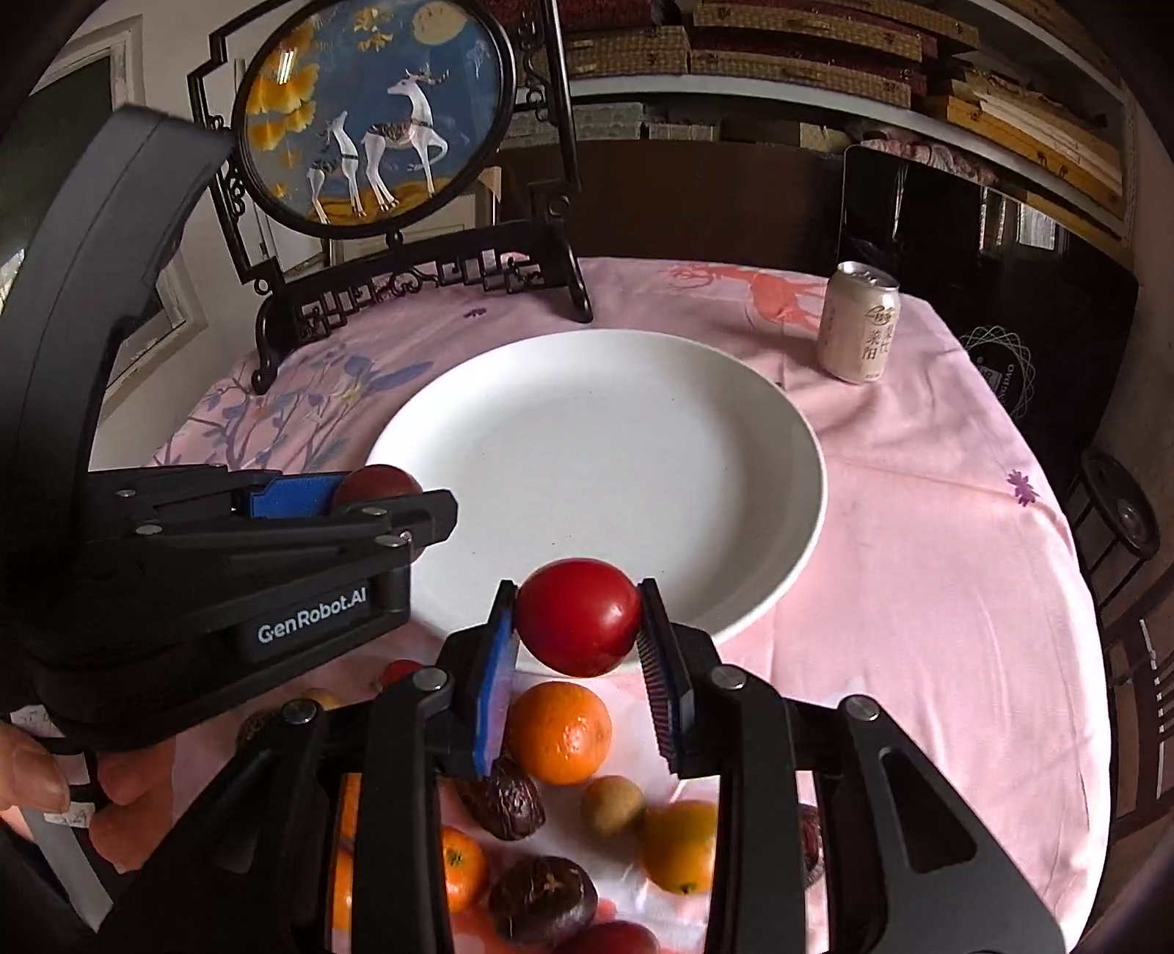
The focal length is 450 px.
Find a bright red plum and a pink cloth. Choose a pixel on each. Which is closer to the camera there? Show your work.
Bright red plum: at (577, 616), depth ~ 10.1 cm
Pink cloth: at (953, 551), depth ~ 19.5 cm
Compare the depths: 10.1 < 19.5
Answer: bright red plum
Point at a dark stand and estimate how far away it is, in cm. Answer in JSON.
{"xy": [380, 132], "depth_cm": 31.7}
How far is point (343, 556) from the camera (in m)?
0.075
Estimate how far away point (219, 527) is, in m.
0.061
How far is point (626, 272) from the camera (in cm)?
50.8
